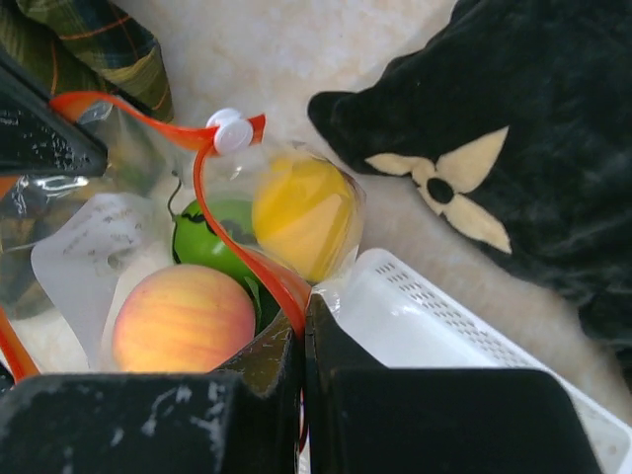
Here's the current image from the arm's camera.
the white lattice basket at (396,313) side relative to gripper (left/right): Right
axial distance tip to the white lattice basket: 127 mm
